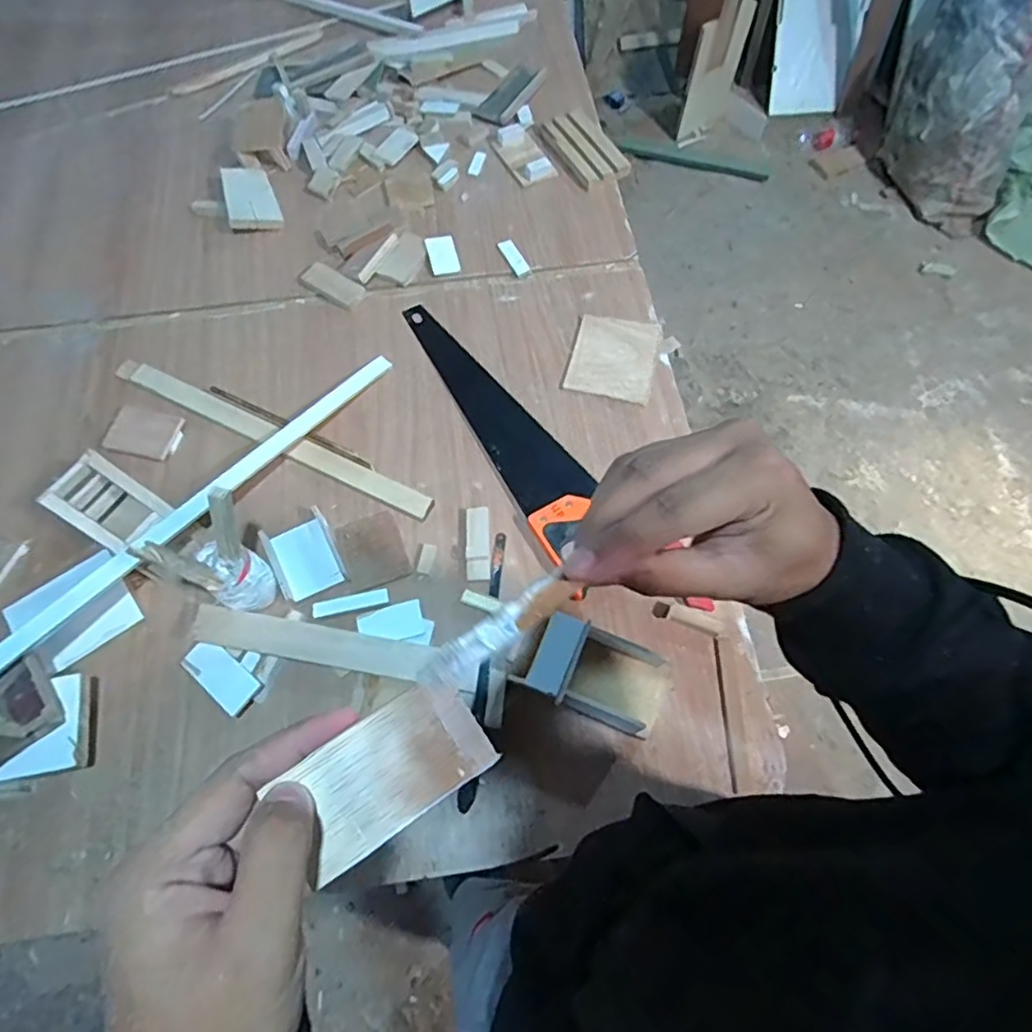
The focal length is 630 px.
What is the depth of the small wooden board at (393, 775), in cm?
24.3
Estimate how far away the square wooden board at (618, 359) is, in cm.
88.8
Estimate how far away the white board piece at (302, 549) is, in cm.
76.7
